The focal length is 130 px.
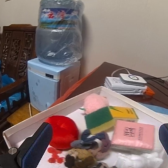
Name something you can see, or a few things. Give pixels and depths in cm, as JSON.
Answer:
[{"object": "brown scrunchie", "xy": [80, 161], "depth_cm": 16.4}, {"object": "pink tissue pack", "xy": [134, 136], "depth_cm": 18.3}, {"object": "red ball", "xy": [63, 132], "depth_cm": 20.4}, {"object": "white tray", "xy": [17, 130], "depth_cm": 20.8}, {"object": "pink pompom", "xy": [95, 102], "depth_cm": 30.2}, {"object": "green-yellow sponge", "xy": [99, 122], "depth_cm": 25.0}]

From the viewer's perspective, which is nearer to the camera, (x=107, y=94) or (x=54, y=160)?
(x=54, y=160)

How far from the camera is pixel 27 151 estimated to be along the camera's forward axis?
0.07 m

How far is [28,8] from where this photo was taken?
3.042 ft

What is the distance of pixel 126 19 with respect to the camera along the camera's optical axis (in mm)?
667

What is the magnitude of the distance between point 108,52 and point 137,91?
1.393ft

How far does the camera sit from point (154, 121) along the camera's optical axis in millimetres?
293

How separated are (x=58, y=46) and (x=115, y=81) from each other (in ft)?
1.26

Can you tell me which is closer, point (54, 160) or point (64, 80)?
point (54, 160)

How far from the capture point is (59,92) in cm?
72.9

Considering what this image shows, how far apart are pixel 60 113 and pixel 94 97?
0.09 m

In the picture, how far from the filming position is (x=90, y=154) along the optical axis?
180 mm

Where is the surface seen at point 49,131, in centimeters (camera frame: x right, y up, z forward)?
(-3.1, -4.0, 10.4)

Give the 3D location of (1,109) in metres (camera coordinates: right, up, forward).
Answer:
(-0.563, -0.161, 0.727)

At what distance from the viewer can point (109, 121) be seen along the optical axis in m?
0.24

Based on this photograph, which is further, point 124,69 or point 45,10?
point 124,69

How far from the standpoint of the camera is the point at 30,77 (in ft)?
2.52

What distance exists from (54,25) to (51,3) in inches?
4.74
